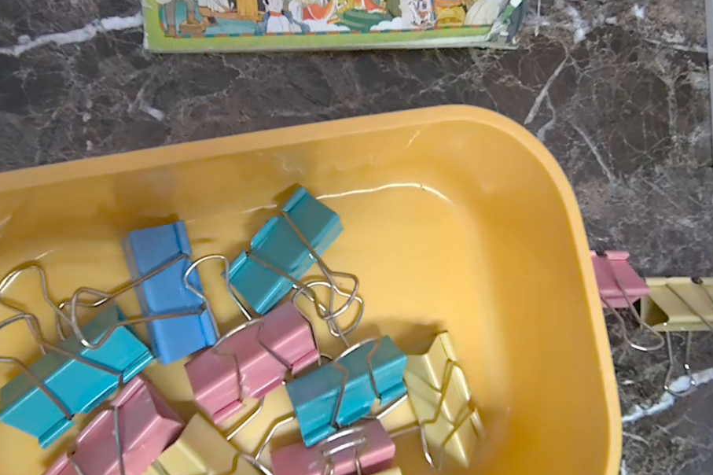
Taking the shallow yellow plastic tray located at 467,252 as reference, the teal binder clip located at 341,390 appears on the left side in the photo.
the on-screen vertical direction for getting the shallow yellow plastic tray located at 467,252 to the teal binder clip located at 341,390 is down
